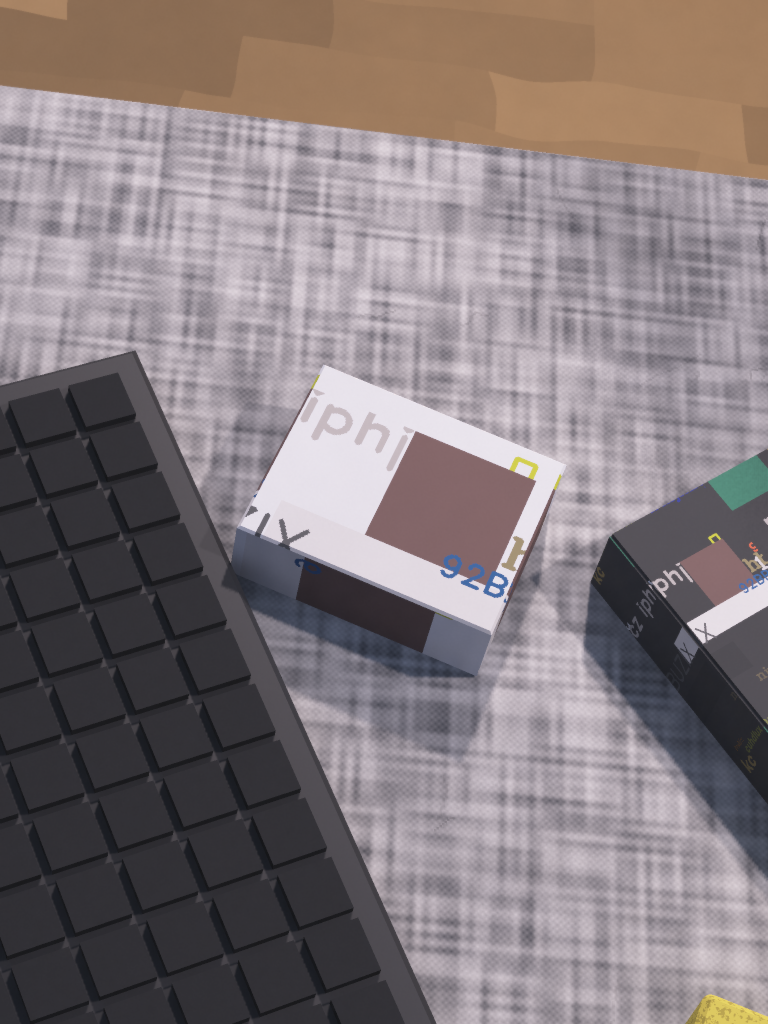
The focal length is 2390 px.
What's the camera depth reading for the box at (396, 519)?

27.9 inches

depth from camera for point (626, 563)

28.1 inches

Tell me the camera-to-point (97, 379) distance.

28.8 inches

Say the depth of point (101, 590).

27.3 inches

